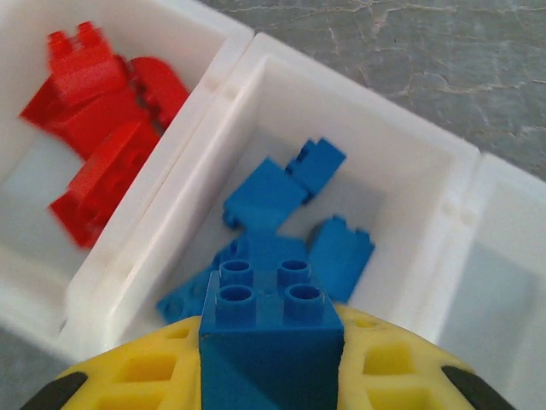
Query: Tell me how far into the scene the containers @ (175, 166) sits, measured from the camera.
Result: The camera is 0.142 meters from the containers @ (175, 166).
Query: Quick one: depth of the blue lego @ (272, 333)?
Result: Its depth is about 0.070 meters.
Query: Can you estimate how far the surface at (312, 194) is from the blue lego @ (272, 333)?
Result: roughly 0.129 meters
Query: Distance, the containers @ (175, 166) to the surface at (162, 272)?
Result: My estimate is 0.064 meters.
Query: Report the depth value at the surface at (312, 194).
Result: That's 0.193 meters.
Query: Does the surface at (410, 329) lie farther from the camera than the surface at (292, 167)?
Result: No
